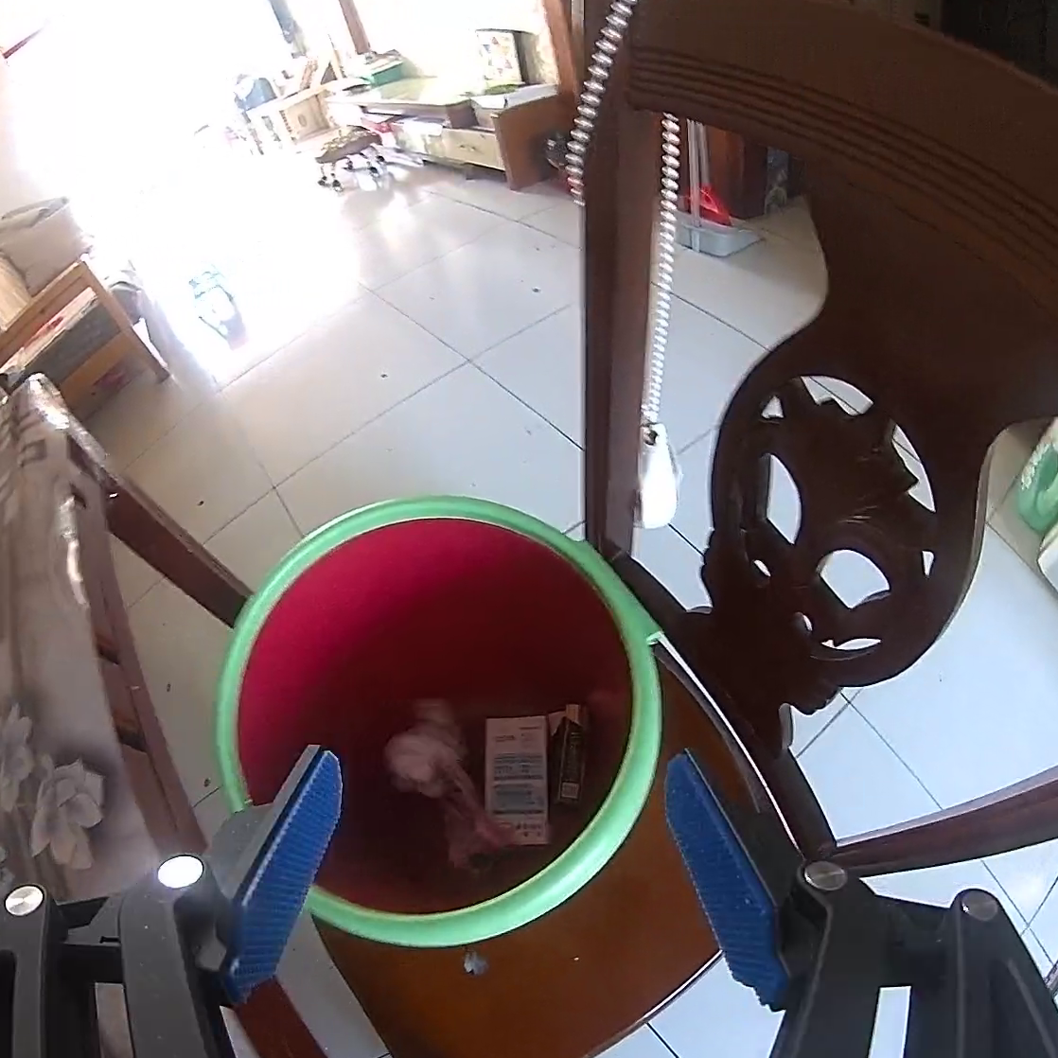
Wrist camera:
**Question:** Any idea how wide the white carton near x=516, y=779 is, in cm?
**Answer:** 5.1 cm

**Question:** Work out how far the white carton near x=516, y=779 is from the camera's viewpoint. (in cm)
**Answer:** 46.4 cm

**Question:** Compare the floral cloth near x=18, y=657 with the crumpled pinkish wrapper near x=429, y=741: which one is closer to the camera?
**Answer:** the floral cloth

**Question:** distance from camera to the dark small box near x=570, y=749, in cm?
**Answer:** 46.7 cm

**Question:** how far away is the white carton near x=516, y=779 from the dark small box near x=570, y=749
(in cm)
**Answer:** 5.0 cm

